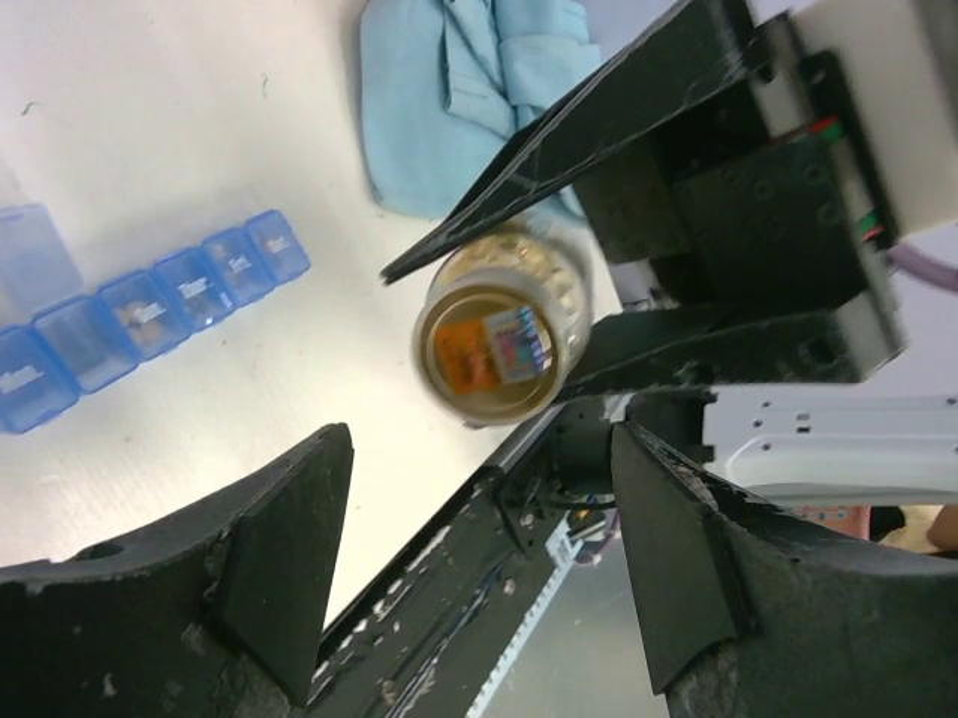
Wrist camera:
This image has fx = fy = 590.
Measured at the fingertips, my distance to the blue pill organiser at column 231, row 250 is 21.9 cm.
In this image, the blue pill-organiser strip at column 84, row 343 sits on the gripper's left.
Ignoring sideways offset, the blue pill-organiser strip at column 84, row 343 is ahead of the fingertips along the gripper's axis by 8.5 cm.
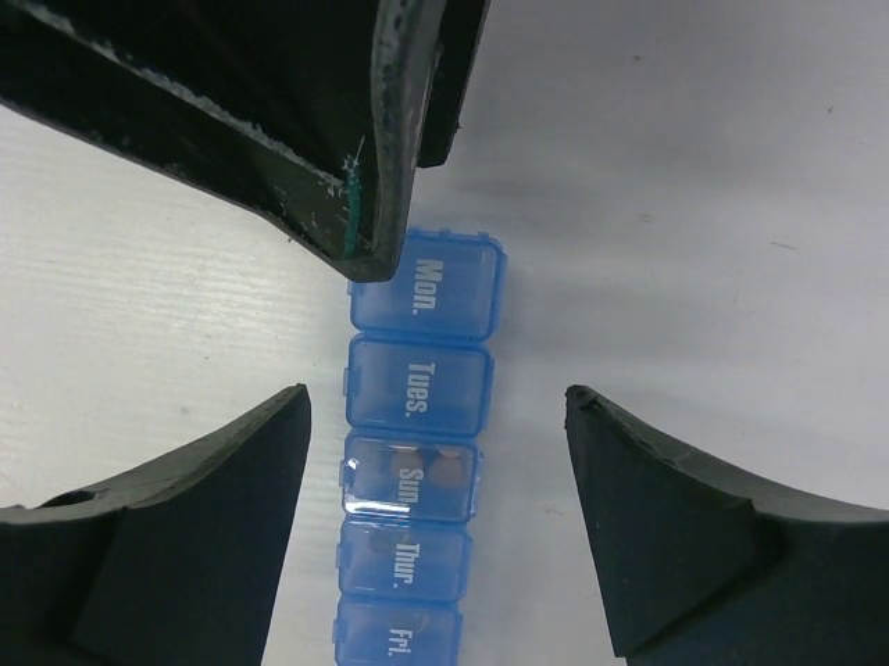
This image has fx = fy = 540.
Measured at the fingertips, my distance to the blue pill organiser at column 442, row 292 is 2.9 cm.
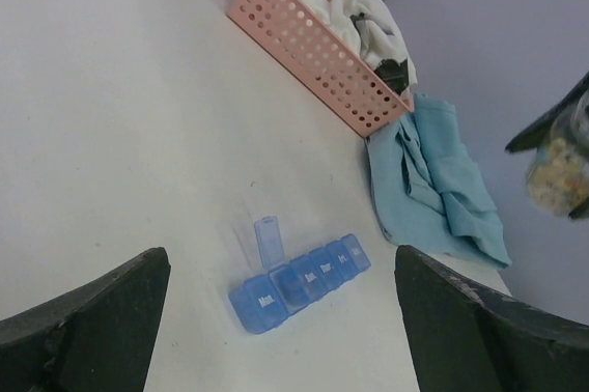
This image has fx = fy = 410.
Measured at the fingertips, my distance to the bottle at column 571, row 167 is 19.6 cm.
